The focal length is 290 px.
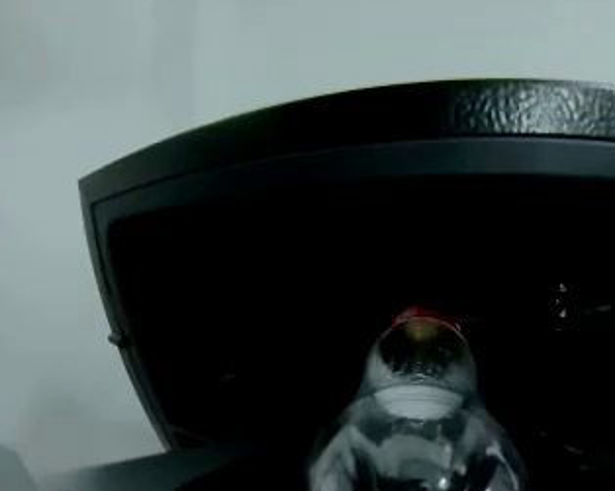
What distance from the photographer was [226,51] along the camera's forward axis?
0.535 meters

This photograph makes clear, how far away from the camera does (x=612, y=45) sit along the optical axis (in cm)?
23.5

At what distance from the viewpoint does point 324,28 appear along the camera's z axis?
1.461 feet

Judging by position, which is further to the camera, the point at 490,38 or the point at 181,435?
the point at 490,38

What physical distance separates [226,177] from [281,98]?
1.394 ft

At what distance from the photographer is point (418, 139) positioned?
0.092 metres

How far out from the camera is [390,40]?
1.307ft

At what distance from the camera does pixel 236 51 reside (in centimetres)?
52.6

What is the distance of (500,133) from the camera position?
0.258 feet

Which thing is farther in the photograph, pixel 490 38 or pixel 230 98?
pixel 230 98

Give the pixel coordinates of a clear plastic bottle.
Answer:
(416, 454)

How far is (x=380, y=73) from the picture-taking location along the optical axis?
415mm

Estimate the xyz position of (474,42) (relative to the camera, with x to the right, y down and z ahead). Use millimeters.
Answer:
(207, -303, 339)

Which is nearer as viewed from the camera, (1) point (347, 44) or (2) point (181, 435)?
(2) point (181, 435)

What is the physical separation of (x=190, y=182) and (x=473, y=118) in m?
0.122

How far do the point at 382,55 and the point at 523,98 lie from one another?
41.2 cm

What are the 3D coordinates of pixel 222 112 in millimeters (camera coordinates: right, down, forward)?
(-163, -238, 552)
